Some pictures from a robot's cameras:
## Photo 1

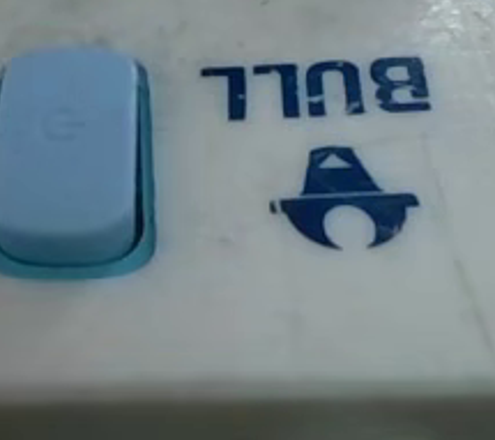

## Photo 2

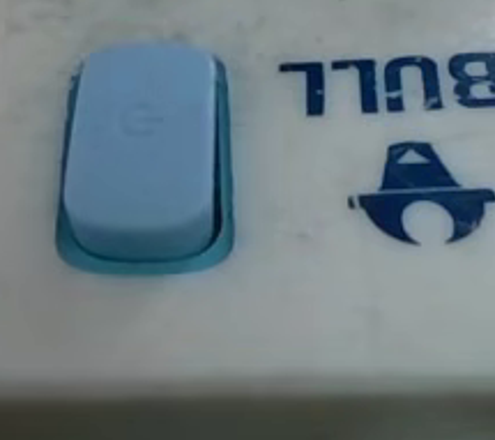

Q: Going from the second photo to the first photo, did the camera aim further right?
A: Yes.
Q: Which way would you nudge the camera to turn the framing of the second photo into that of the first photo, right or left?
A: Right.
